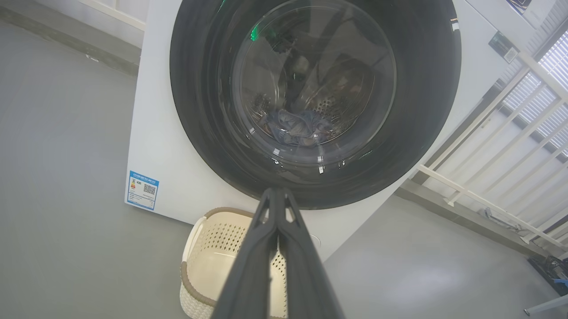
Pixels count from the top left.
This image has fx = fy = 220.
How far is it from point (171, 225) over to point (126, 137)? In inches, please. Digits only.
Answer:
15.8
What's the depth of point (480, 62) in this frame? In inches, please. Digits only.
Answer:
14.3
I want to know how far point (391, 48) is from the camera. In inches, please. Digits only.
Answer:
13.5
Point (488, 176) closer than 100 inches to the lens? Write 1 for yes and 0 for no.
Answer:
1
